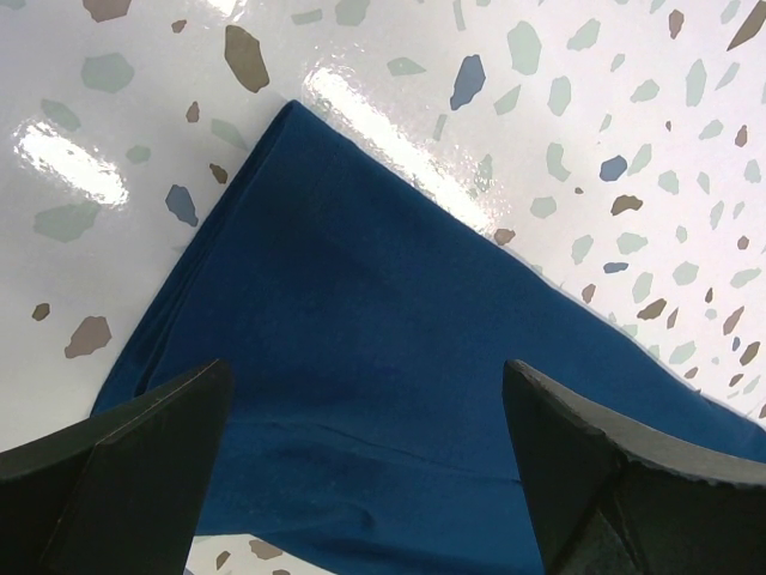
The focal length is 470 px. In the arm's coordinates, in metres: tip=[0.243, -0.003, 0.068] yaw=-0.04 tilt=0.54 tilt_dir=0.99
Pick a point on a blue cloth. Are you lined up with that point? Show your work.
Blue cloth: at (365, 320)
Going straight down, the gripper lands at: (329, 300)
Error right in the picture ≈ 0.015 m
Error up in the picture ≈ -0.011 m
Picture right, in the arm's axes = (cos(yaw), sin(yaw)) = (cos(-0.04), sin(-0.04)) = (0.999, -0.040)
Picture up, in the arm's axes = (-sin(yaw), cos(yaw)) = (0.040, 0.999)
Move = error right × picture right + error up × picture up = 0.015 × (0.999, -0.040) + (-0.011) × (0.040, 0.999) = (0.015, -0.012) m
Target = tip + move = (0.243, -0.003) + (0.015, -0.012) = (0.258, -0.015) m
Distance to move = √(0.015² + (-0.012)²) = 0.019 m
Lined up (within 0.02 m)? 0.019 < 0.02, so yes
